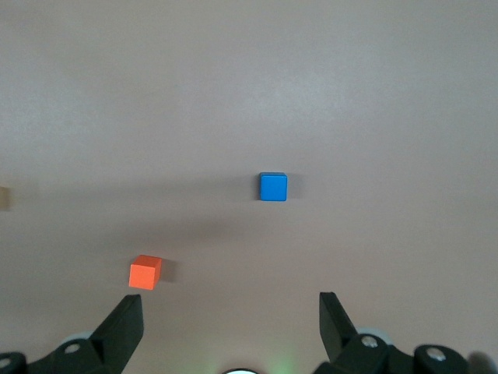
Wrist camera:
Horizontal move in the image needed to bring the orange-red cube near x=145, y=266 to the blue block near x=274, y=182: right.
The vertical direction in the picture that takes the orange-red cube near x=145, y=266 to the blue block near x=274, y=182 is up.
